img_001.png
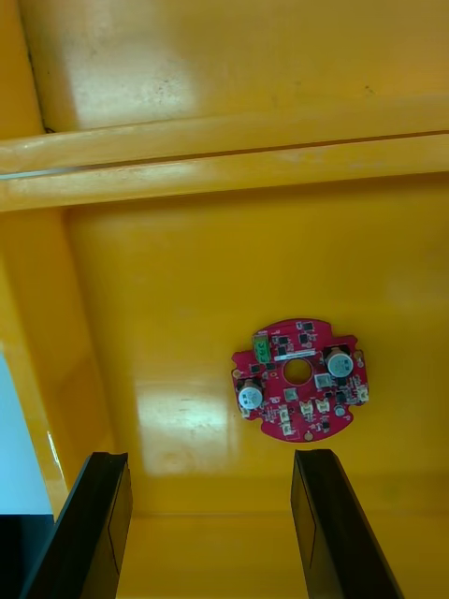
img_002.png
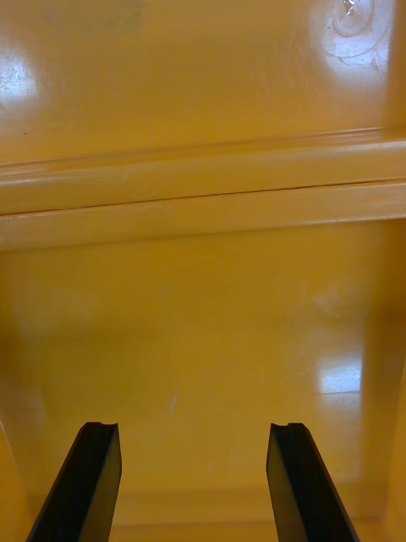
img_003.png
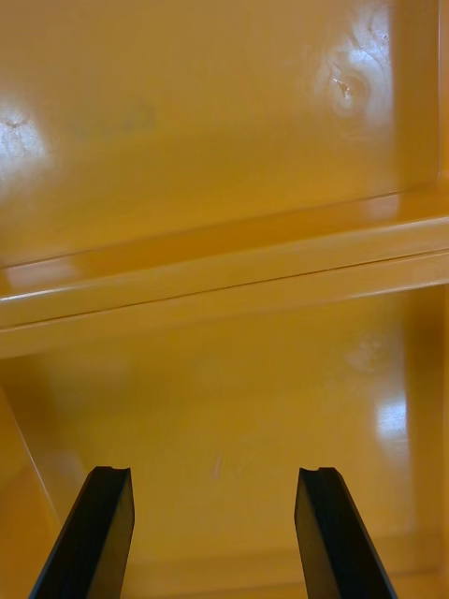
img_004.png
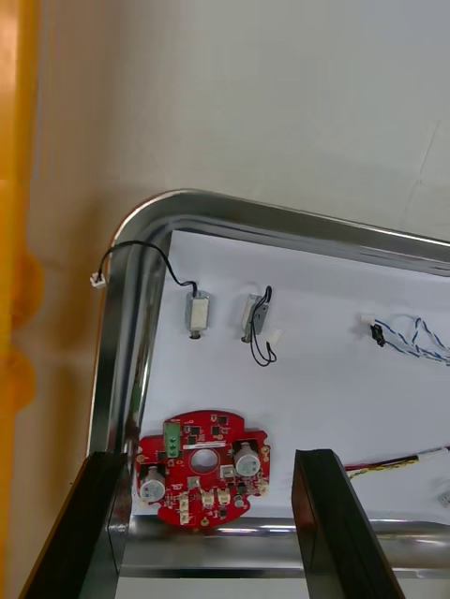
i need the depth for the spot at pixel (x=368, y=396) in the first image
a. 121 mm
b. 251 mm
b
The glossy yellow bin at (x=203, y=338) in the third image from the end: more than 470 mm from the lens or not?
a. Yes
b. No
b
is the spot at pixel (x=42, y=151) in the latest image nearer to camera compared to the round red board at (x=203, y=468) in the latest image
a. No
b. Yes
b
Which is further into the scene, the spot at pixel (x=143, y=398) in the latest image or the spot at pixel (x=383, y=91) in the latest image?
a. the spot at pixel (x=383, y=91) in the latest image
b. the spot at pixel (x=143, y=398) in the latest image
b
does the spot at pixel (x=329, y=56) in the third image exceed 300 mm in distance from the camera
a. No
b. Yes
a
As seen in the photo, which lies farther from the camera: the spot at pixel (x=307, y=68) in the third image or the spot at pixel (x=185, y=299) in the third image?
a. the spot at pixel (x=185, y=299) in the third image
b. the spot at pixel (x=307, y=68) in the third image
b
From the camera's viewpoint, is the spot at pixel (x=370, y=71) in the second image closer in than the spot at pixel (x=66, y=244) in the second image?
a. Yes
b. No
b
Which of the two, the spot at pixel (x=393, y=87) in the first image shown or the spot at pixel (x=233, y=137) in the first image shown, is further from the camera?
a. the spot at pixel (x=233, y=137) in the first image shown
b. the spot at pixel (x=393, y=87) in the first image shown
b
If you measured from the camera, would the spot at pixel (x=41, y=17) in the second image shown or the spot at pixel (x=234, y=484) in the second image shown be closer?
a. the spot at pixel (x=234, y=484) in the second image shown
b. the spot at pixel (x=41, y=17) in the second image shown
b
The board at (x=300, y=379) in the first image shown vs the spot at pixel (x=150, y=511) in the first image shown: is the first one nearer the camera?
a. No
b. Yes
b
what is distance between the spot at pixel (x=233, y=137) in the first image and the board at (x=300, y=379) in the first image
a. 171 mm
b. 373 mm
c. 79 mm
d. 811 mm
a
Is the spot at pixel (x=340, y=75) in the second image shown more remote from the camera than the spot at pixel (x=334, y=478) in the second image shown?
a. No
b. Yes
a
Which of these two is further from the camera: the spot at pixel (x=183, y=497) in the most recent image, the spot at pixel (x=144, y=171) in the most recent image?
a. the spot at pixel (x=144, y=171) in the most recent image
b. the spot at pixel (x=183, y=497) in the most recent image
b
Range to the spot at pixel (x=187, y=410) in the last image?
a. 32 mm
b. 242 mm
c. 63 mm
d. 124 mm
b
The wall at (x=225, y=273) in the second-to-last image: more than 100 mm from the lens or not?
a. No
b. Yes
b
